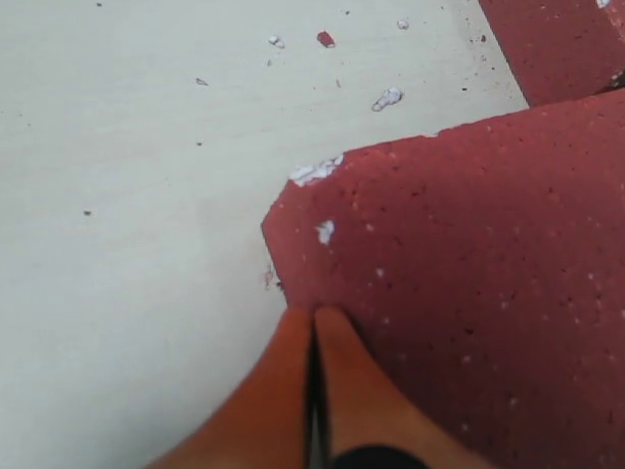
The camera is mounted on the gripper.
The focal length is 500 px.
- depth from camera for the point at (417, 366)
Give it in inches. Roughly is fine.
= 4
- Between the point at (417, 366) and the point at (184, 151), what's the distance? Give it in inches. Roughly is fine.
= 4
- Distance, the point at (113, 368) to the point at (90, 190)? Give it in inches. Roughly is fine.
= 2
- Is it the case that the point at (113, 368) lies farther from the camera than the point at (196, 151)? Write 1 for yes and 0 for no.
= 0
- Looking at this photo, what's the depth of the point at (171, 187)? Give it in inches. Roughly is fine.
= 6
